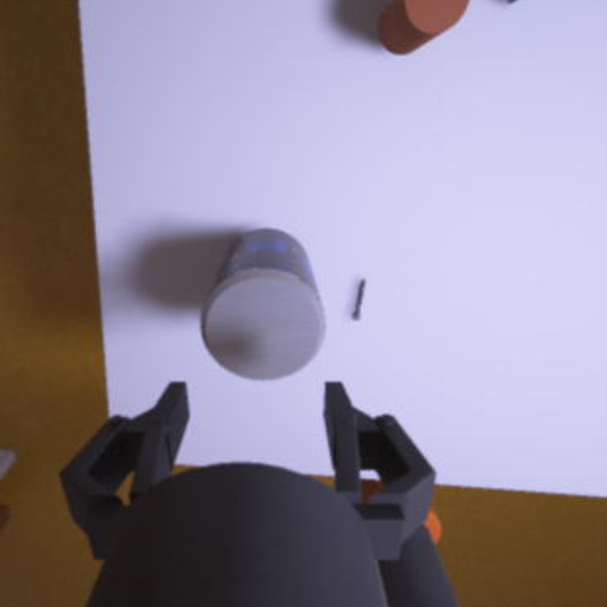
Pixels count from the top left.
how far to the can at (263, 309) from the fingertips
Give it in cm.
It measures 5.6 centimetres.
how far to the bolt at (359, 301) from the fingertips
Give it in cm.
It measures 17.7 centimetres.
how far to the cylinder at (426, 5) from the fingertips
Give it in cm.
It measures 22.5 centimetres.
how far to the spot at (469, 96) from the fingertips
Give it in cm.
It measures 26.1 centimetres.
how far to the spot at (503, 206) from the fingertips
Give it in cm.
It measures 25.8 centimetres.
